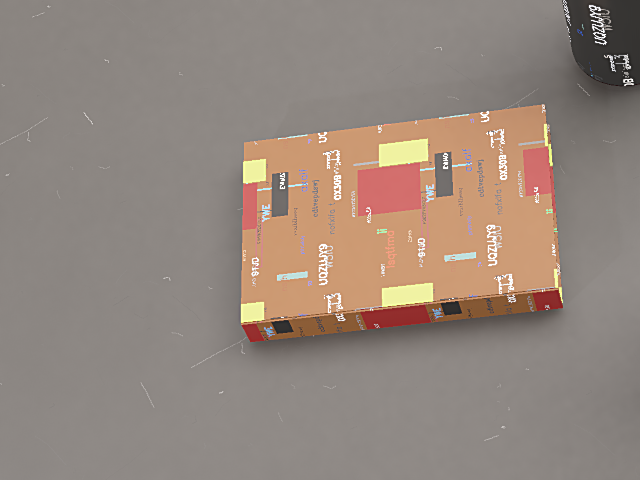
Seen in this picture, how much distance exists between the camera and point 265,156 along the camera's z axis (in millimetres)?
1224

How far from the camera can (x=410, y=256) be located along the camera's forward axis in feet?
3.830

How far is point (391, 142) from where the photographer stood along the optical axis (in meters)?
1.209

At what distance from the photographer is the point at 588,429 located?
1115mm

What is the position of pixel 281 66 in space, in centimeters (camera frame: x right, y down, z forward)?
(-2.4, -10.6, 128.3)

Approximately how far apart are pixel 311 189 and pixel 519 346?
15.5 centimetres

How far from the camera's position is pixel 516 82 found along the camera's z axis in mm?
1238

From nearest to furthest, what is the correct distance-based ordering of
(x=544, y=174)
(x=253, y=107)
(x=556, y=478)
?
(x=556, y=478)
(x=544, y=174)
(x=253, y=107)

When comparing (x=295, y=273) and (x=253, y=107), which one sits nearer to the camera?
(x=295, y=273)

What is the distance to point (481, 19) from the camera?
126.8 cm

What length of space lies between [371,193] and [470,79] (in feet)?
0.346

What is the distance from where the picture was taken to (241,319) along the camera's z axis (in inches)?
46.09

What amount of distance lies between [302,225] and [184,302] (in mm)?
83

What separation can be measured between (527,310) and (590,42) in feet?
0.523

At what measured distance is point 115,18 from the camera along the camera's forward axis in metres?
1.331

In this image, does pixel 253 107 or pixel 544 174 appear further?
pixel 253 107

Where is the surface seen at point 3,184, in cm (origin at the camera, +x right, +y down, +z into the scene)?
(-19.4, -3.4, 128.3)
